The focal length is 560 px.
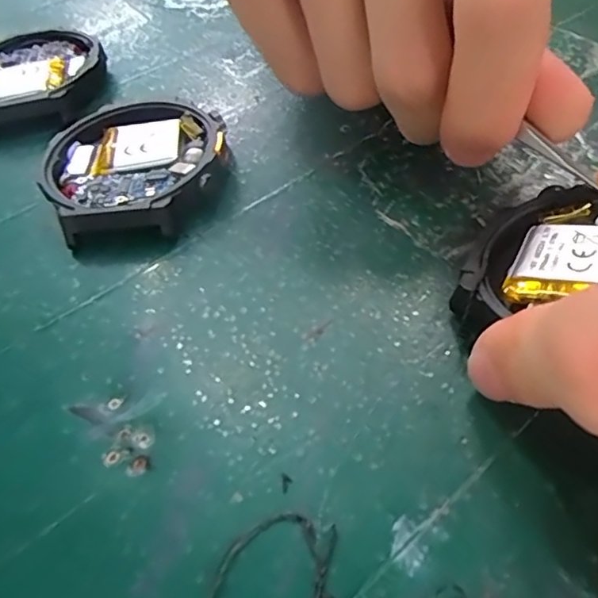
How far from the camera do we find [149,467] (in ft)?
0.379

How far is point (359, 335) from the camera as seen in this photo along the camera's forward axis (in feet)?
0.409

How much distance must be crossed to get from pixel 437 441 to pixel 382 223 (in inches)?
2.30

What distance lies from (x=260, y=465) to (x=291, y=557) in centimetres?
1.8

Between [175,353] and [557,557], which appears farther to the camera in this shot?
[175,353]

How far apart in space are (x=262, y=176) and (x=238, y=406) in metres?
0.071

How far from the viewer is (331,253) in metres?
0.140

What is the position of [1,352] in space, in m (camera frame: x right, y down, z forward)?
(-0.065, 0.011, 0.137)

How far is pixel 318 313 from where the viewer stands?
13.0 centimetres

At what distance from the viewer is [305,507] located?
0.106m

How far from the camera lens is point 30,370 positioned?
0.133m

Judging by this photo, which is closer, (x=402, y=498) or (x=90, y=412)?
(x=402, y=498)

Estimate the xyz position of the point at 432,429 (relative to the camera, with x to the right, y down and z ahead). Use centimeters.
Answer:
(2.6, 2.5, 11.0)

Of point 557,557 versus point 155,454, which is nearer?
point 557,557

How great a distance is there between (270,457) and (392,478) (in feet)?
0.078

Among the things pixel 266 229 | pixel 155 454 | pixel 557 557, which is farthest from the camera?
pixel 266 229

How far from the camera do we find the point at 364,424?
113 millimetres

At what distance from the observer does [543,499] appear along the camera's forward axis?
99 mm

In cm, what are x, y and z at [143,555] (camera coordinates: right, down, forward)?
(-2.6, 4.3, 10.6)

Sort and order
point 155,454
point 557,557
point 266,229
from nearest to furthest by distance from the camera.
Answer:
point 557,557 < point 155,454 < point 266,229

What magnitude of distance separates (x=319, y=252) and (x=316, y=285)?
1.0cm

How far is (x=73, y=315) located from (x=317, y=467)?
7.0cm

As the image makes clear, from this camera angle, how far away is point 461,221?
0.139m
